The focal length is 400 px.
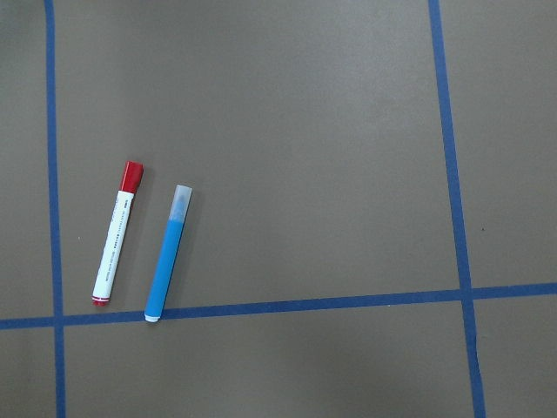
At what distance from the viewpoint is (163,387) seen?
38.6cm

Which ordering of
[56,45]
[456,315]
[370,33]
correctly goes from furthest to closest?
[56,45] > [370,33] > [456,315]

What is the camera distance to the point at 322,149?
39.0 centimetres

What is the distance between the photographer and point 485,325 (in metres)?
0.36

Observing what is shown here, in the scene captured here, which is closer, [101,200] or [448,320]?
[448,320]

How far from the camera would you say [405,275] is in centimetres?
37.1

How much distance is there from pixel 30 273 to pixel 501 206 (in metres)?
0.47

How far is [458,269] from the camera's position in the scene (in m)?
0.37

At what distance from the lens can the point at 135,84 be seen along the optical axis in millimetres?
417

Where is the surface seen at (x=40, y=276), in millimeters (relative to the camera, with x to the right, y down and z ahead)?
(-244, 70, 410)

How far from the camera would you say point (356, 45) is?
0.40 metres

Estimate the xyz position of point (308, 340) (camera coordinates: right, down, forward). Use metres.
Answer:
(0.028, 0.125, 0.375)

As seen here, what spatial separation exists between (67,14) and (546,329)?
0.57 meters

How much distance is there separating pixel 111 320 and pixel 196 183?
0.16 meters

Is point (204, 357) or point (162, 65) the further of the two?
point (162, 65)

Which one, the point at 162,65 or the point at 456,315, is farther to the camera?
the point at 162,65

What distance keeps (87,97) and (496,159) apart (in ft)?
1.35

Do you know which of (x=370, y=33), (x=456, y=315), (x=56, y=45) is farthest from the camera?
(x=56, y=45)

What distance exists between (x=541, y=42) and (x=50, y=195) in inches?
19.96

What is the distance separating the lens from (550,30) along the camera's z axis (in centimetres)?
37.6

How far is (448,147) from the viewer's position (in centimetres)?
37.7

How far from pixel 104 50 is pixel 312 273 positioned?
1.044 feet

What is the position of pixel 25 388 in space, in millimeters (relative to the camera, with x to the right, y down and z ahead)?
(-254, 182, 401)
